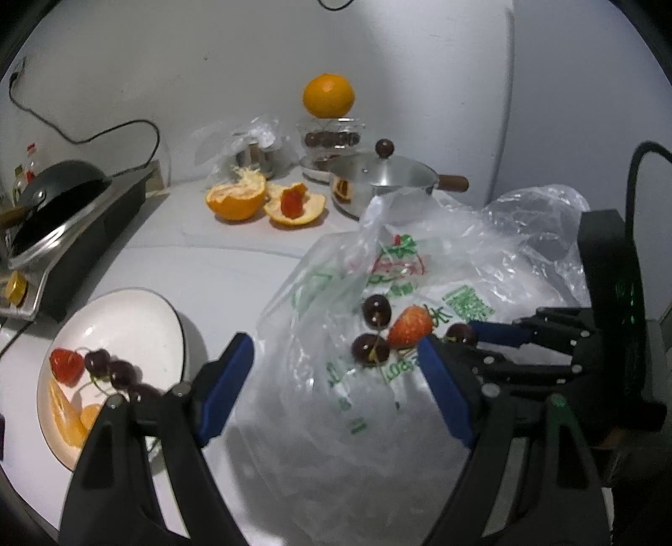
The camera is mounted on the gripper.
1. How far is the white plate @ 126,319 from me, looking through this camera (centimetres)?
The camera is 18.8 cm from the white plate @ 126,319.
2. How long would a straight line from the white plate @ 126,319 to the counter @ 202,269 be (centimetres)?
The distance is about 11.1 cm.
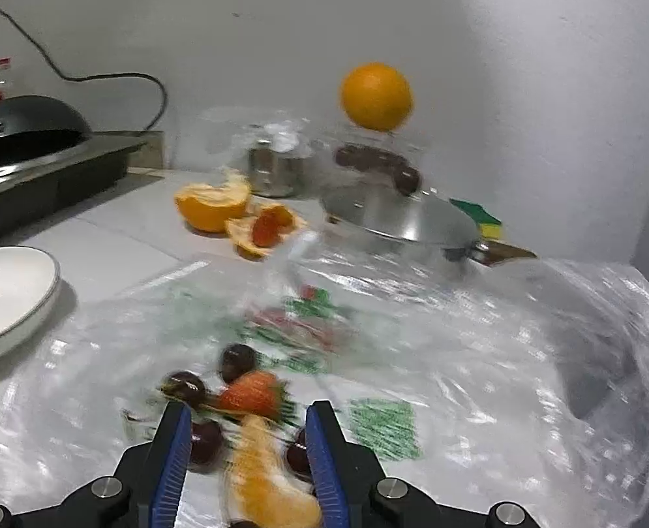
3. How far is the spot at pixel 222,160 from me, looking through this camera (centimetres)?
The camera is 71.2 cm from the spot at pixel 222,160.
4. How long would a straight line from the spot at pixel 179,470 to the spot at pixel 268,179 be (centimetres)?
The distance is about 52.9 cm.
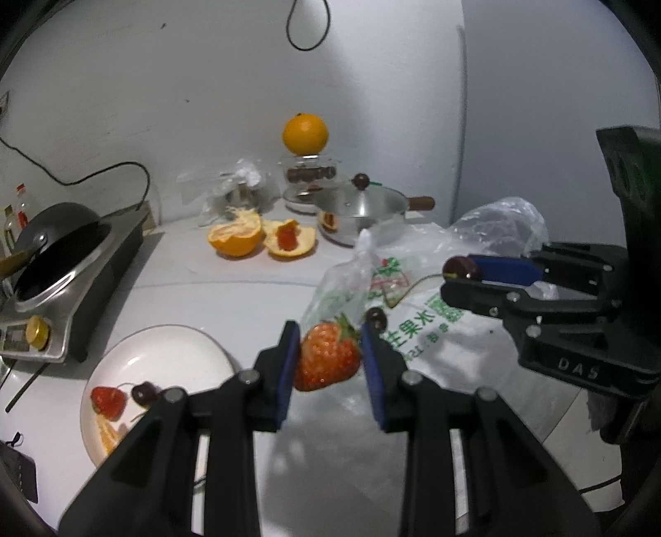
5. How far is the whole orange @ 305,134 from me, looking through this camera (centimetres)?
The camera is 44.1 cm from the whole orange @ 305,134.
6. How long would a straight line from the white plate @ 165,343 to the halved orange peel @ 236,236 be (centimetres)?
The distance is about 19.6 cm.
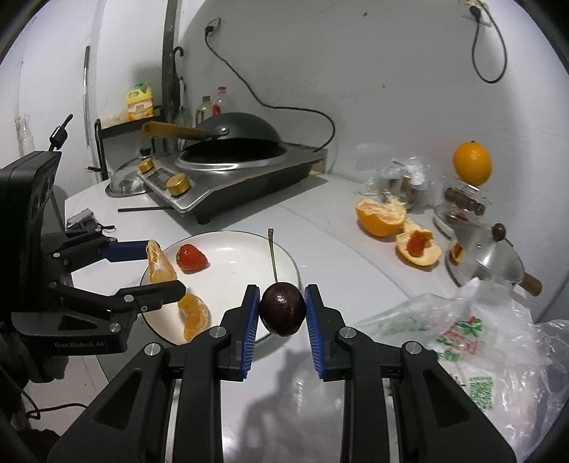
7. How far is the spot at pixel 425,137 from me, looking through this camera (centimetres)?
The camera is 44.1 cm from the spot at pixel 425,137.
8. How long would a straight line from the strawberry @ 191,257 to the dark cherry @ 283,309 be (centimetres)?
The distance is about 18.9 cm.
